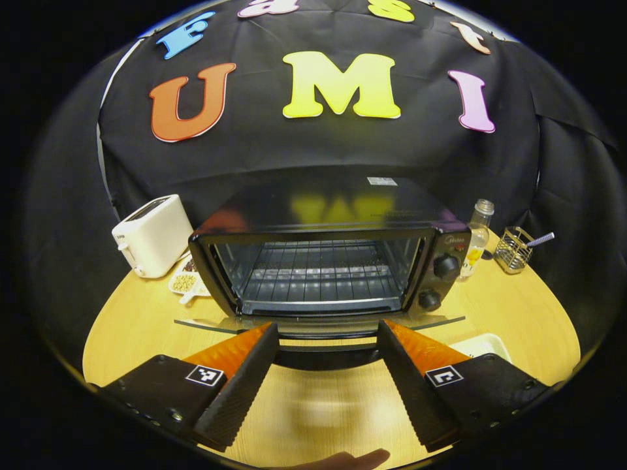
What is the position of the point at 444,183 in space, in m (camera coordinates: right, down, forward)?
(0.411, -0.189, 0.550)

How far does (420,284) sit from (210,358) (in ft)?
0.793

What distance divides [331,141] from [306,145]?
6.9cm

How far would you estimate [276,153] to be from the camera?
20.80 inches

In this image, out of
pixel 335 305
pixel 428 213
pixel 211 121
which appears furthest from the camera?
pixel 211 121

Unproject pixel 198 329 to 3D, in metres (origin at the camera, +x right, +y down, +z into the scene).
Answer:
(-0.202, 0.181, 0.285)

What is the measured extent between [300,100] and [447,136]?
0.443 m

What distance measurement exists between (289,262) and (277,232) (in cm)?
18.5

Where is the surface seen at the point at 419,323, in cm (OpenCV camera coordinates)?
(16.6, 16.1, 27.3)

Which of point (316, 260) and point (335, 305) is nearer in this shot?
point (335, 305)

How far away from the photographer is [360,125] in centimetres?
48.9

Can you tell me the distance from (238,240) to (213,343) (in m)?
0.215

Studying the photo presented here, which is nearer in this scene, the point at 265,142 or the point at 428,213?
the point at 428,213

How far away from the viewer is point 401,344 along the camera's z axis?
9.9cm

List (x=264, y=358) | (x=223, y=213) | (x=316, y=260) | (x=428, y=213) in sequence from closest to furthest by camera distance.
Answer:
(x=264, y=358) → (x=428, y=213) → (x=223, y=213) → (x=316, y=260)

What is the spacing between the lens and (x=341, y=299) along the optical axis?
11.64 inches

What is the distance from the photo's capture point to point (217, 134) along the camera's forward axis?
48.3 centimetres

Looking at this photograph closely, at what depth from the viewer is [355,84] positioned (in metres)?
0.424

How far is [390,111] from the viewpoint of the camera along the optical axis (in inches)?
18.10

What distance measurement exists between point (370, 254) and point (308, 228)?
0.220 m

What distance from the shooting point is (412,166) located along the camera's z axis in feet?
1.748

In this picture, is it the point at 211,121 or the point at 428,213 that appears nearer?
the point at 428,213

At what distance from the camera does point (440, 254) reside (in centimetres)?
19.9
